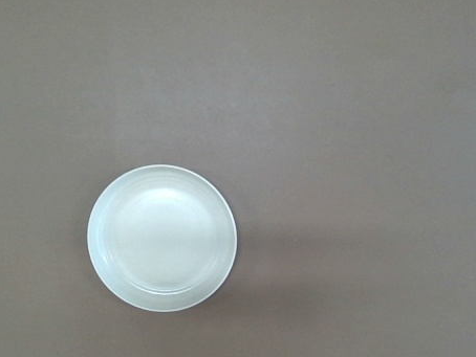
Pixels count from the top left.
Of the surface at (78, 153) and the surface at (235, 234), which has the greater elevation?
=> The surface at (235, 234)
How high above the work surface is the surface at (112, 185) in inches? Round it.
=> About 1 in
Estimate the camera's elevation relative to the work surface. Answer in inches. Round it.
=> About 22 in
